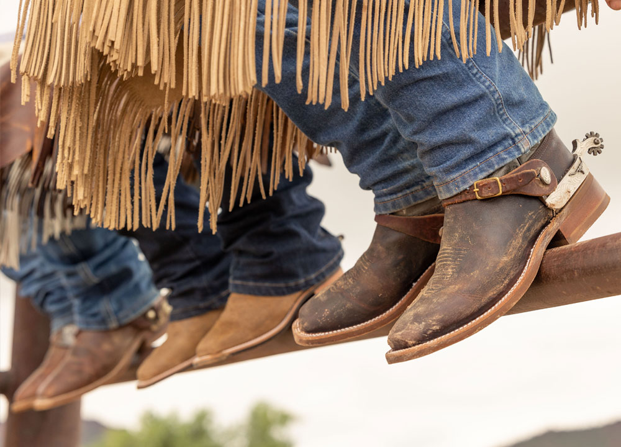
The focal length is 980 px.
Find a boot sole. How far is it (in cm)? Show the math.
Position in the image: (559, 223)
Edge pixels: (389, 363), (603, 192)
Apparent size = √((603 - 389)² + (363 - 192)²) = 274 px
Physical size ≈ 27.7 cm
Depth = focal length · physical size / apparent size = 980 · 27.7 / 274 = 99.1 cm
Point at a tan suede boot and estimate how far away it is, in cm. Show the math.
Position in the image: (252, 322)
Edge pixels: (194, 361), (341, 271)
Apparent size = √((341 - 194)² + (361 - 271)²) = 172 px
Physical size ≈ 24.9 cm
Depth = focal length · physical size / apparent size = 980 · 24.9 / 172 = 141.9 cm
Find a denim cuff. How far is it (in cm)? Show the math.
Position in the image: (500, 156)
Edge pixels: (438, 196), (556, 118)
Apparent size = √((556 - 438)² + (196 - 118)²) = 141 px
Physical size ≈ 14.1 cm
Depth = focal length · physical size / apparent size = 980 · 14.1 / 141 = 98.0 cm
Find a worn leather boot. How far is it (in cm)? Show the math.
Position in the image: (500, 244)
Edge pixels: (392, 361), (598, 136)
Apparent size = √((598 - 392)² + (361 - 136)²) = 305 px
Physical size ≈ 30.5 cm
Depth = focal length · physical size / apparent size = 980 · 30.5 / 305 = 98.0 cm
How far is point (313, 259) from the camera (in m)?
1.45
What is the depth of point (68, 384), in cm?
176.0
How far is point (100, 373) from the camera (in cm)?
177.5
